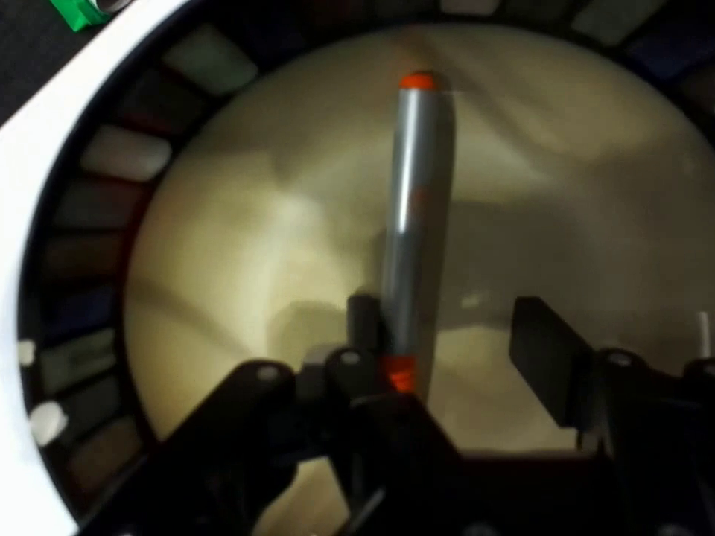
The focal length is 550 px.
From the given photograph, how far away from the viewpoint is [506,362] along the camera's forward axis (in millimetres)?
179

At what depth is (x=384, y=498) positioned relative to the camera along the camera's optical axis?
0.085 meters

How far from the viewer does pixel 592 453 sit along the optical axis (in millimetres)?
98

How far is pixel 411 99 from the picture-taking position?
14.7 cm

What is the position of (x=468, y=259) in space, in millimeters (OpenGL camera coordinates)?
(34, 3, -170)

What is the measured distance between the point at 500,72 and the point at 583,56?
0.020 meters

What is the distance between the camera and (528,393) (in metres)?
0.182

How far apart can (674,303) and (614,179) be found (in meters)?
0.041

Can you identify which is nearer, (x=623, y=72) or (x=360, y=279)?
(x=623, y=72)

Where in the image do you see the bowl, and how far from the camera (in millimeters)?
(219, 231), 162 millimeters

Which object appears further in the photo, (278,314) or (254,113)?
(278,314)

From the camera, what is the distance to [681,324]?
16.2 cm

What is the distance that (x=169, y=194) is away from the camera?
0.510 feet

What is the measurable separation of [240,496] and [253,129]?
9.6cm

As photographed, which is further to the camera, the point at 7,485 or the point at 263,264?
the point at 7,485

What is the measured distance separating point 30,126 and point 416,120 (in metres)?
0.115

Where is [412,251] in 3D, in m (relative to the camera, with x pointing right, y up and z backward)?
(0.015, 0.005, -0.155)

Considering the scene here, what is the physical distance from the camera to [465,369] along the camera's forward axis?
0.180 m

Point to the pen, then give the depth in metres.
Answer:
(412, 164), 0.149 metres
